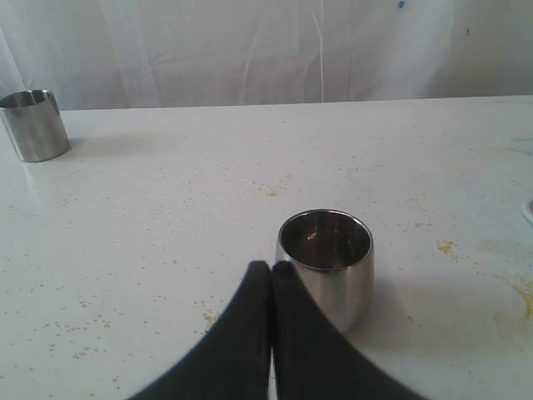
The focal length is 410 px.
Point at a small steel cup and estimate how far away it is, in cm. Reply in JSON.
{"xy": [328, 245], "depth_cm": 32.9}
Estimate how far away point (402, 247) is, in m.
0.385
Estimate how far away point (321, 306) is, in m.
0.283
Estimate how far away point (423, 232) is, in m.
0.404
